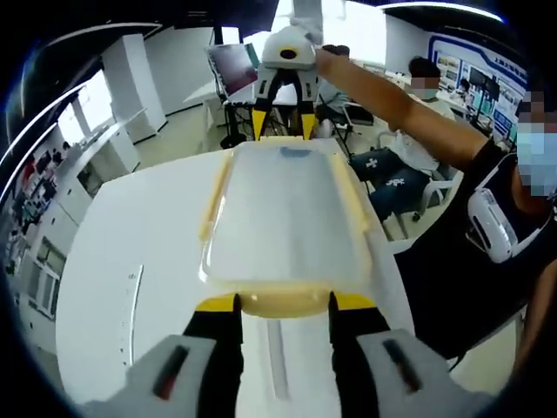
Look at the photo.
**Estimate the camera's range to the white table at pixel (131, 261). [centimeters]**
34.2 centimeters.

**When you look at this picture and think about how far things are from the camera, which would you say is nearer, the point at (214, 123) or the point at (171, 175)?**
The point at (171, 175).

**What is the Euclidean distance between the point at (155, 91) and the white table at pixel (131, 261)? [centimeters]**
423.5 centimeters.

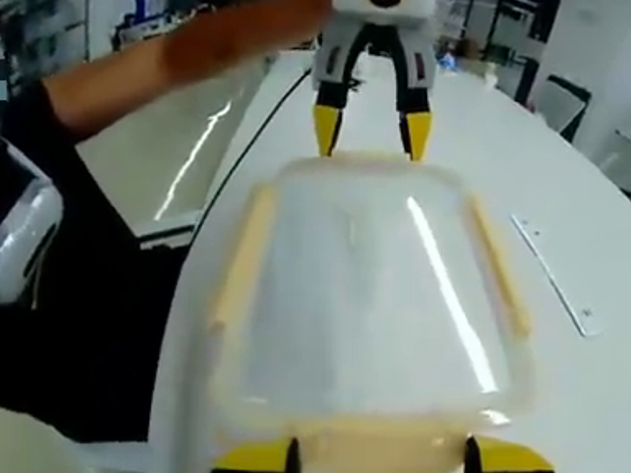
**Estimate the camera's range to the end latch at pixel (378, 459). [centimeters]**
10.2 centimeters.

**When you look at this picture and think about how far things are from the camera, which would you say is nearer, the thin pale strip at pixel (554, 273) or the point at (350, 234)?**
The point at (350, 234).

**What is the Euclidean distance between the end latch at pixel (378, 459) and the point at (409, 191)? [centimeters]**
20.1 centimeters.

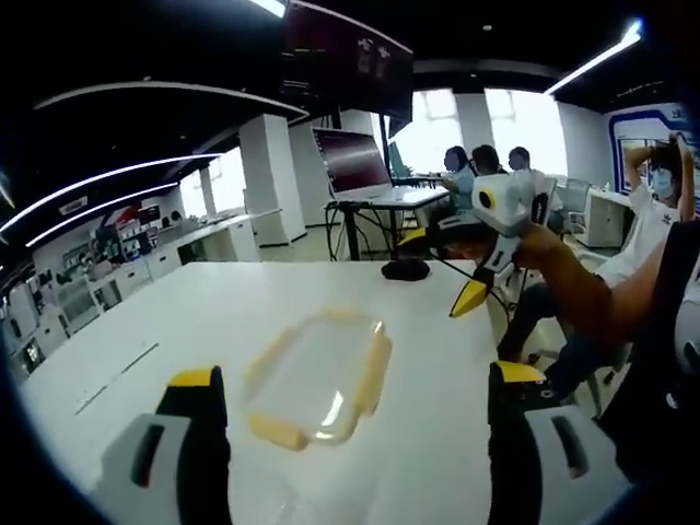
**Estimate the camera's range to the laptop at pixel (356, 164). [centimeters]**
73.8 centimeters.

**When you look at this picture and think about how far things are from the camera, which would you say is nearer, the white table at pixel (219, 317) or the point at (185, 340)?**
The point at (185, 340).

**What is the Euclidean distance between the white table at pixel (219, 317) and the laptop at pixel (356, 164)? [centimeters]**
62.2 centimeters.

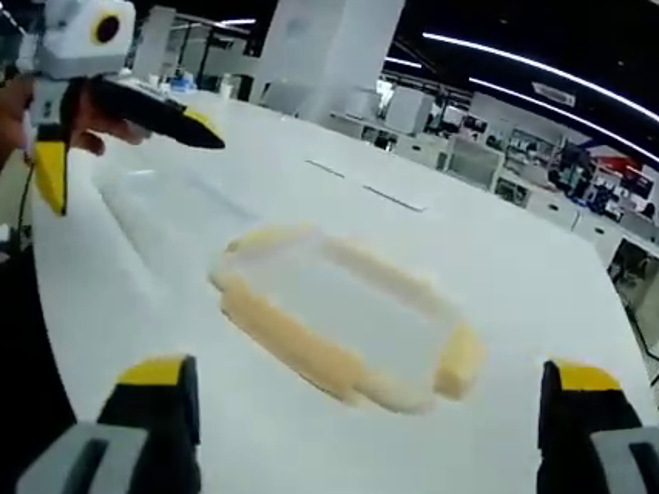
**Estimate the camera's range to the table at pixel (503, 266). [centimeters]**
45.0 centimeters.

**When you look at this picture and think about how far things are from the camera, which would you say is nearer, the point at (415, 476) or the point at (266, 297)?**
The point at (415, 476).

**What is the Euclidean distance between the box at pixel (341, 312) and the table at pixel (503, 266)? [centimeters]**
31.9 centimeters.

